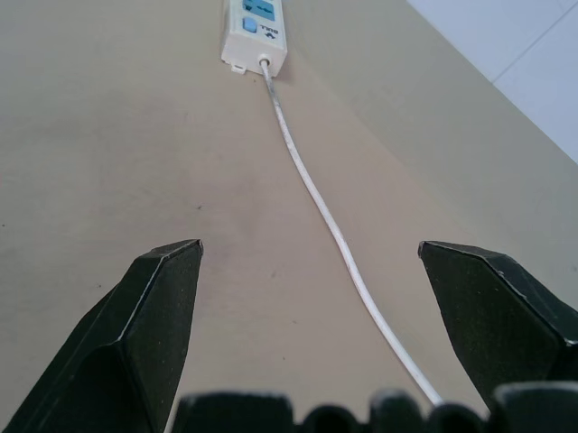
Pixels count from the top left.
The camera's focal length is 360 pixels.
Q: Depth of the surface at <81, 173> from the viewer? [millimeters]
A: 240 millimeters
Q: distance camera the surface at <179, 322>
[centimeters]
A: 8.3 centimeters
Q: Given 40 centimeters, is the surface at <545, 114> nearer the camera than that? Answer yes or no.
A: No
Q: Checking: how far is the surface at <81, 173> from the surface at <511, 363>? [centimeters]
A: 25.7 centimeters
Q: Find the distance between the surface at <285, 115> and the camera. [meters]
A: 0.343 meters
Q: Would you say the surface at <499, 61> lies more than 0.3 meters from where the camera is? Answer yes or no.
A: Yes
